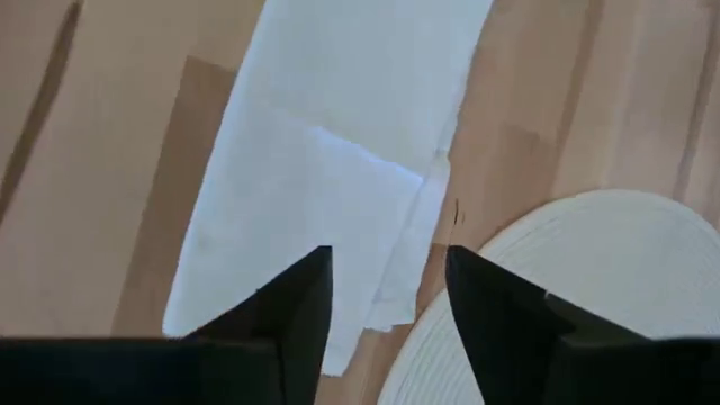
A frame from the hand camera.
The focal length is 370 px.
Q: Depth of the spot at pixel 680,153 from the viewer? Answer in meters. No need to be exact. Reply in plain English.
A: The camera depth at the spot at pixel 680,153 is 0.27 m.
Q: Say whether the spot at pixel 160,102 is located less than 0.1 m from the camera that shot this.
A: Nope
Q: Guess how far the spot at pixel 326,326 is from the lens. Answer in meters. No need to be exact. Reply in plain English.
A: The photo places the spot at pixel 326,326 at a depth of 0.10 m.
Q: What's the distance between the spot at pixel 692,290 and the spot at pixel 334,201? Answer in meters. No need to be exact. Reply in plain English.
A: The distance of the spot at pixel 692,290 from the spot at pixel 334,201 is about 0.29 m.
Q: Estimate how far the spot at pixel 194,322 lies from the spot at pixel 680,153 in the physical scene. Answer in meters. No need to be exact. Reply in plain English.
A: In the real scene, the spot at pixel 680,153 and the spot at pixel 194,322 are separated by 0.35 m, point to point.
